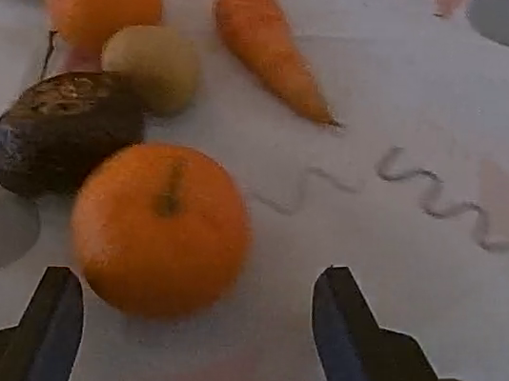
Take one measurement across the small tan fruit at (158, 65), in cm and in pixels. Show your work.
True span: about 2.8 cm
Edge pixels: (119, 30), (193, 96)
Apparent span = sqrt((193 - 119)^2 + (96 - 30)^2) = 99 px
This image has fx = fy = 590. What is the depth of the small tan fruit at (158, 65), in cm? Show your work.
Distance = focal length * true span / apparent span = 590 * 2.8 / 99 = 16.7 cm
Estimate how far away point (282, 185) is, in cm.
15.5
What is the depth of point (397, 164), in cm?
15.7
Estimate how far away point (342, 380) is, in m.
0.089
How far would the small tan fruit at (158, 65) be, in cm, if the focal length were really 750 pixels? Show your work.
Distance = focal length * true span / apparent span = 750 * 2.8 / 99 = 21.2 cm
